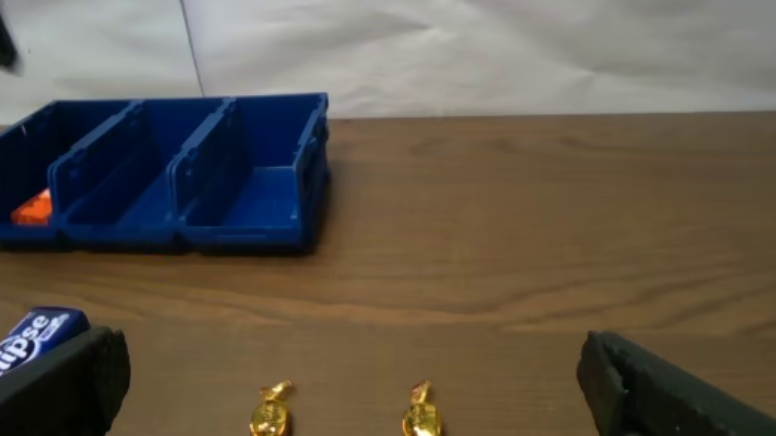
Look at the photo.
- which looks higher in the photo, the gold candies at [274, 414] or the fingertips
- The fingertips
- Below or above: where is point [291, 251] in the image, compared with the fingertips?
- Above
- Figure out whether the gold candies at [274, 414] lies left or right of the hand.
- Left
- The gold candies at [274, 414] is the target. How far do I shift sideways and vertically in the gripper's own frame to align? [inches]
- Left: 1.9 in and down: 6.4 in
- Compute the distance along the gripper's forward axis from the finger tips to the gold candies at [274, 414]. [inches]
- 3.9 in
